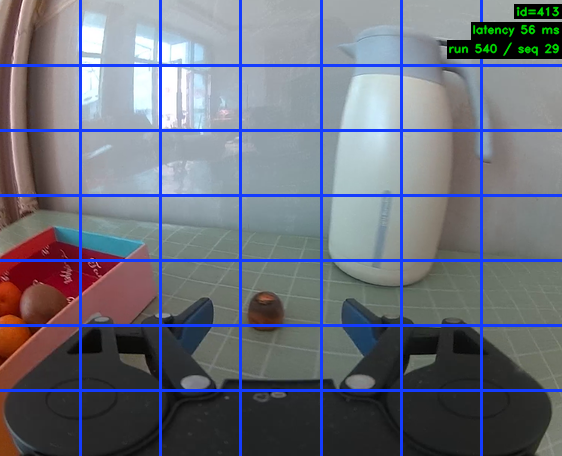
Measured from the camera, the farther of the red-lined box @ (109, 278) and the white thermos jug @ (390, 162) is the white thermos jug.
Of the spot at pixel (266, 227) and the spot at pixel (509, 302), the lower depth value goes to the spot at pixel (509, 302).
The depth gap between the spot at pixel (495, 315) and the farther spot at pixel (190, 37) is 13.5cm.
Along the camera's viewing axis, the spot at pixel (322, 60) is 32.3cm out.
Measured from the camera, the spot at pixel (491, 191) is 32.0cm away.
